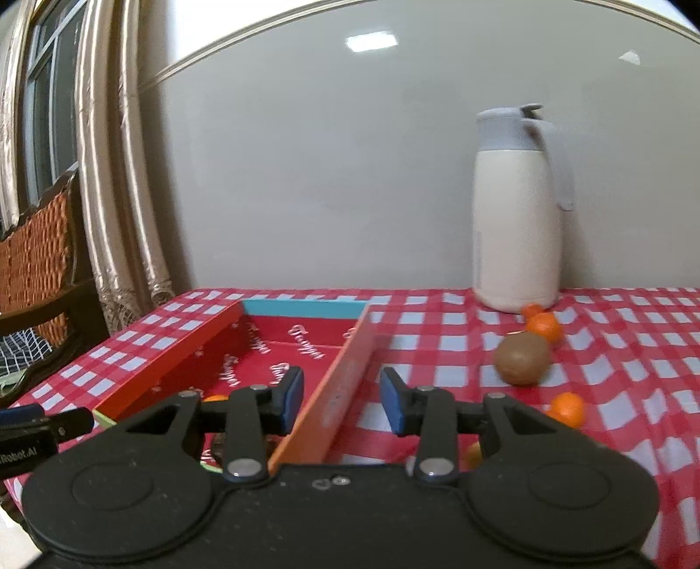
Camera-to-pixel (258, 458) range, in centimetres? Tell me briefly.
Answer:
Looks like 6.0 centimetres.
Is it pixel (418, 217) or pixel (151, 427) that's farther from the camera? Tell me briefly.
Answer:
The more distant is pixel (418, 217).
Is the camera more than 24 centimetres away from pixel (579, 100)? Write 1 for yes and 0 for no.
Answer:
1
